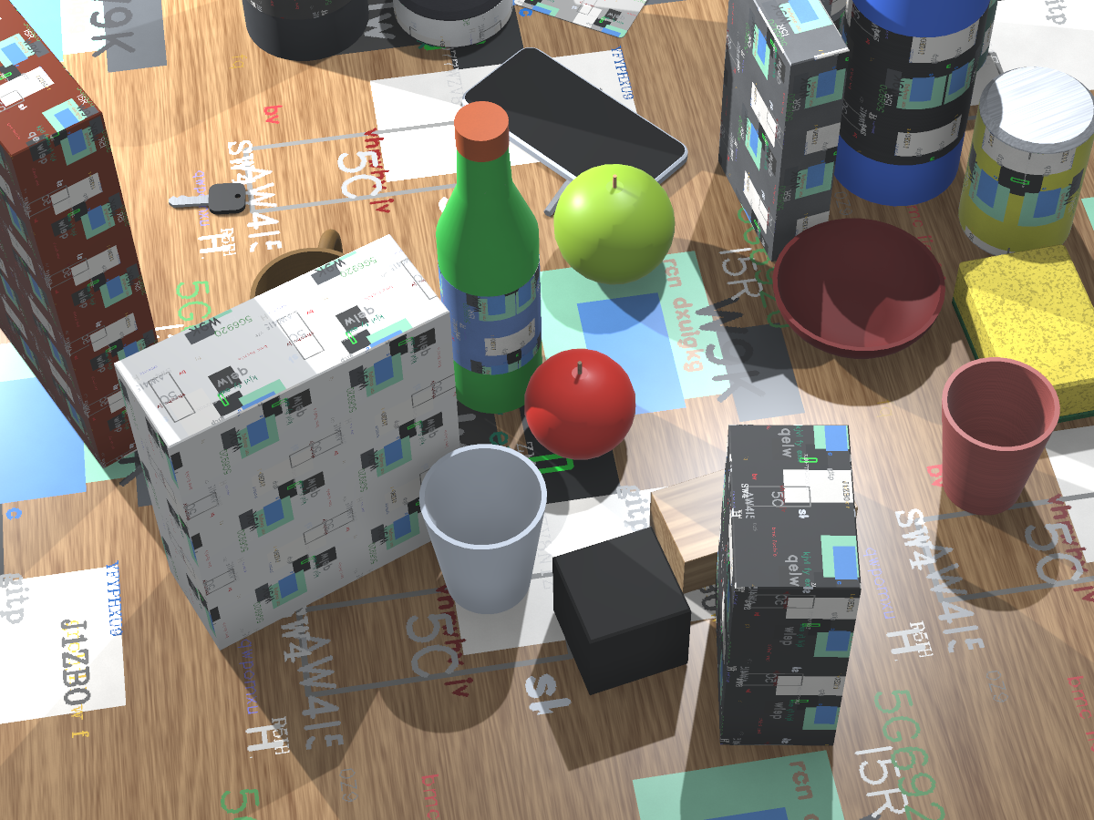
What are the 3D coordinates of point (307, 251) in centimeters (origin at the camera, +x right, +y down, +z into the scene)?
(-14.6, -9.7, 141.3)

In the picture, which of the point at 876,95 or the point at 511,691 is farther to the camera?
the point at 876,95

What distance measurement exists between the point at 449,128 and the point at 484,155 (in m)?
0.318

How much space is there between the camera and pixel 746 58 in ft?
4.722

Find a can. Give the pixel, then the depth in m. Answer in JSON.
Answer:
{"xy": [1026, 160], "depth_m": 1.425}

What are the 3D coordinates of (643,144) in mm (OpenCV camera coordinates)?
(65, -179, 1559)

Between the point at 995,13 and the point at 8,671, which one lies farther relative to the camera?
the point at 995,13

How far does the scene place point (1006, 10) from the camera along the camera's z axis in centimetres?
164.2

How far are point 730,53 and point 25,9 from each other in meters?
0.529

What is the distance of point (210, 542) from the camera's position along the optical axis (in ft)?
4.119

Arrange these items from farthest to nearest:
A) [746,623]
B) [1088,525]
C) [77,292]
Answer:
1. [1088,525]
2. [77,292]
3. [746,623]

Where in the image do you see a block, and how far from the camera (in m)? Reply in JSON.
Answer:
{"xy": [621, 610], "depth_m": 1.281}

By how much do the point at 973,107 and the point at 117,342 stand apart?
2.027 ft

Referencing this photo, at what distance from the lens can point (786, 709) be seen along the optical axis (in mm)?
1263

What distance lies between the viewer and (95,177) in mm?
1238

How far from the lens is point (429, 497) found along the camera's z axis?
4.297 feet

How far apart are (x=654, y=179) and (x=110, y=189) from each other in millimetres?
378

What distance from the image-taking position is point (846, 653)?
1.214 meters

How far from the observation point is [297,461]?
1.246m
